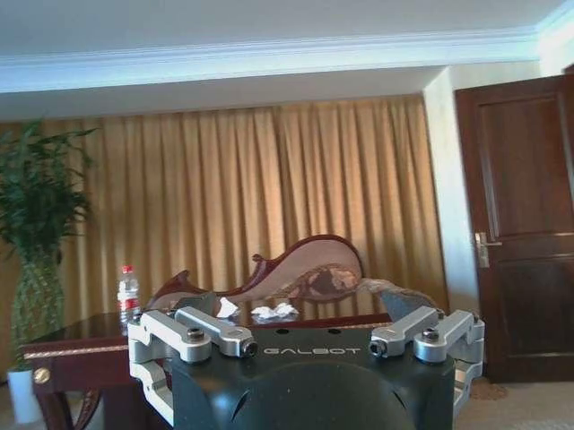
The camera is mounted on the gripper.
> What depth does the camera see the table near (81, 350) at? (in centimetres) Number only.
107.4
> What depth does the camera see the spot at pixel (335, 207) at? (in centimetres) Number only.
334.6
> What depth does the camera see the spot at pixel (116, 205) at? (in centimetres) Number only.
324.4
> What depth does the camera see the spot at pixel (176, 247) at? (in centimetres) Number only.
323.9
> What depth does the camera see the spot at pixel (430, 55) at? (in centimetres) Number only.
259.7
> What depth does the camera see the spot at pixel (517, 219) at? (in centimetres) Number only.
234.1
